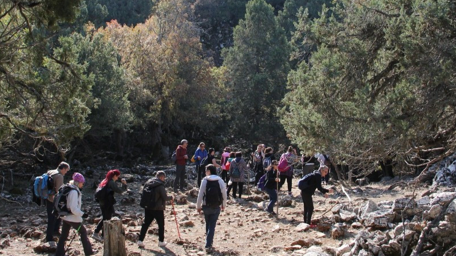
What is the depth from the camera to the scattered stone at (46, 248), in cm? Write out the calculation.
Edge pixels: (33, 248), (56, 246)
Real span parallel to the image plane ≈ 40.1 cm
Apparent span = √((56 - 33)² + (248 - 246)²) = 23 px
Focal length ≈ 570 px
Distance from the camera = focal length · real span / apparent span = 570 · 40.1 / 23 = 993.8 cm
